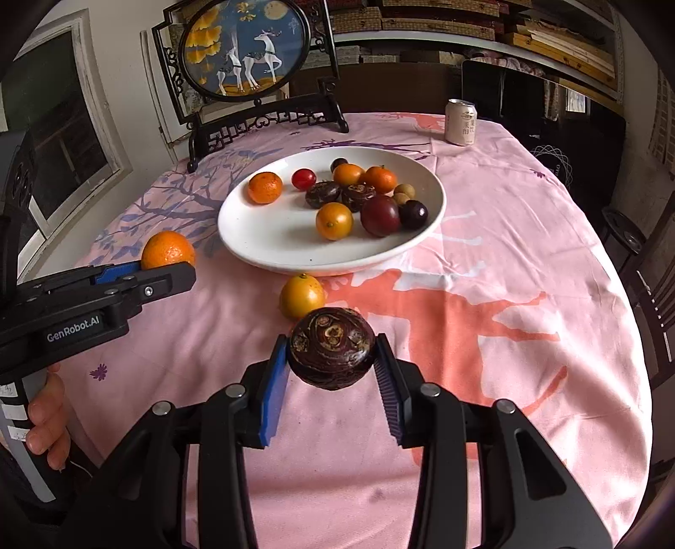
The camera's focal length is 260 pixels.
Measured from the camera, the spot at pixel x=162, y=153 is 116.9 cm away.
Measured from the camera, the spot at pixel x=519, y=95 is 168.8 cm away.
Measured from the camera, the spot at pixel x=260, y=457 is 13.5 cm away.
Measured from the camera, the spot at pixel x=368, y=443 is 13.7 cm away.
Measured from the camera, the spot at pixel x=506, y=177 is 31.9 cm away.
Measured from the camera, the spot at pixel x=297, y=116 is 55.0 cm away.
